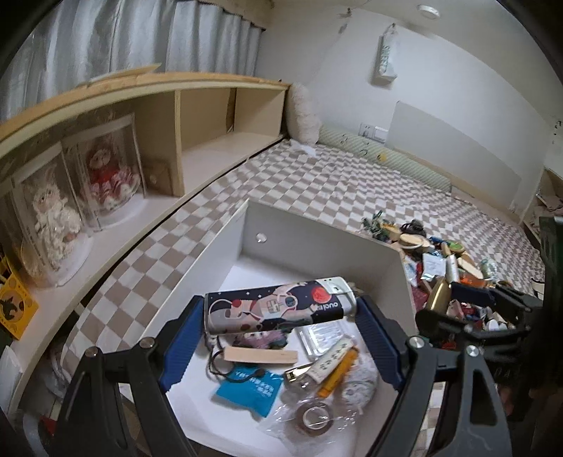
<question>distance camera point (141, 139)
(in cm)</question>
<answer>37.0 cm</answer>
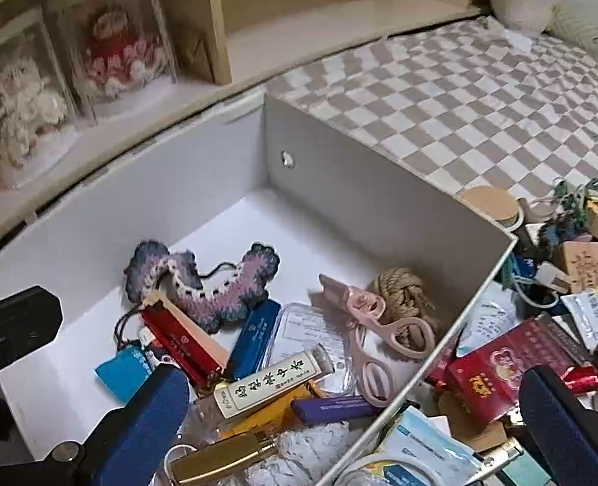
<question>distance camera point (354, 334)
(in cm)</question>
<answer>29.5 cm</answer>
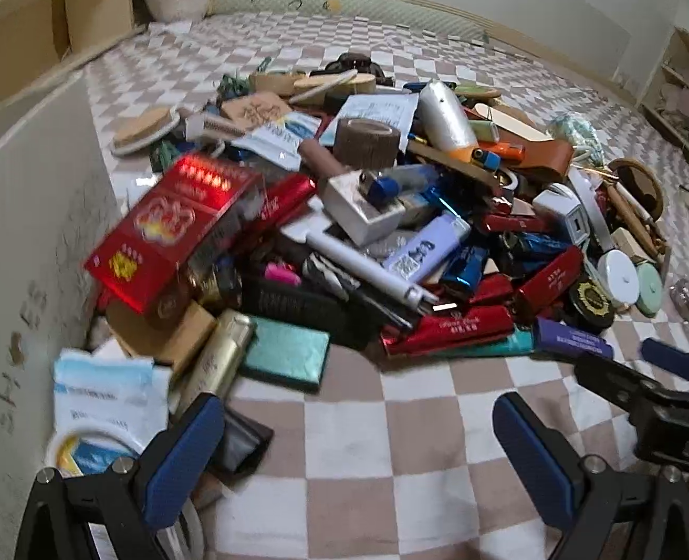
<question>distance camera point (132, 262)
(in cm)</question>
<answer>12.1 cm</answer>
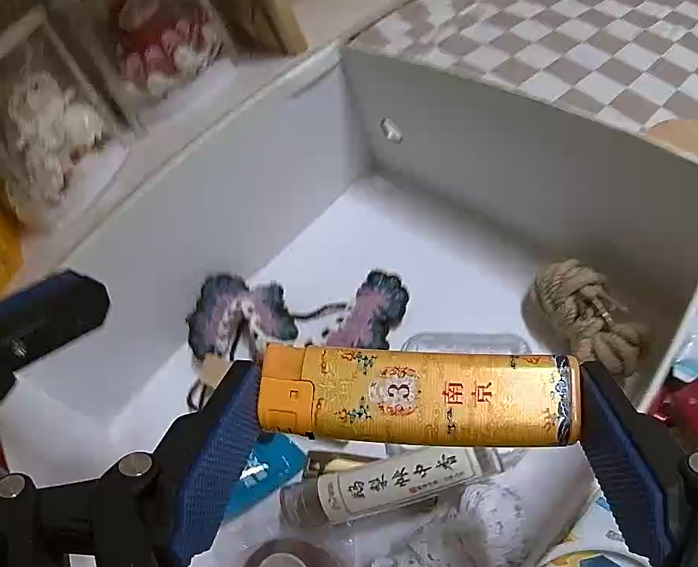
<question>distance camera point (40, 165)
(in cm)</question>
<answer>43.3 cm</answer>
